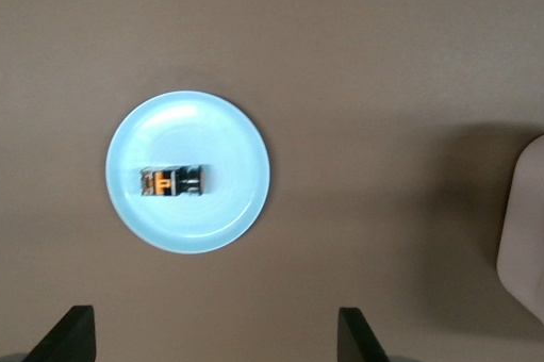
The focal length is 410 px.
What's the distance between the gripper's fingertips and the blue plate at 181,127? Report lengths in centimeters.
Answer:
33.2
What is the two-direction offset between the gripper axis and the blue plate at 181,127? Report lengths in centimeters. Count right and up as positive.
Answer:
(-6.0, 8.8)
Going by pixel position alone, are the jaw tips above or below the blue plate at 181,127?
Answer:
below
